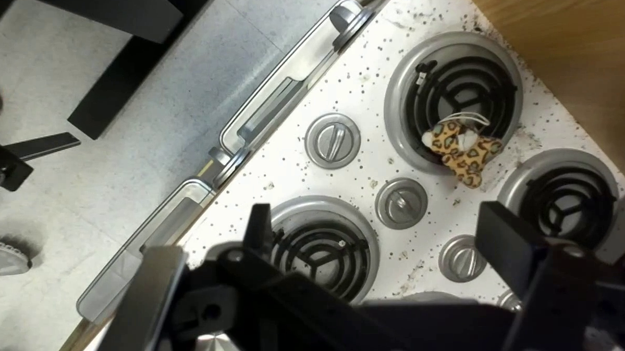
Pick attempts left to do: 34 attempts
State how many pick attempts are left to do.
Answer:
There are 34 pick attempts left to do.
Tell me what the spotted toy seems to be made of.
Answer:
plush fabric
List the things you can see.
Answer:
stovetop, coil burners, knobs, spotted toy, gripper, floor
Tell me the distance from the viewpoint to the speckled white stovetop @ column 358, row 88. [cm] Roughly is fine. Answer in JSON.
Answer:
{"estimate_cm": 36}
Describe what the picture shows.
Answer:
A small leopard-print toy rests on a coil burner of a speckled white stovetop, seen from above with black gripper parts in the foreground.
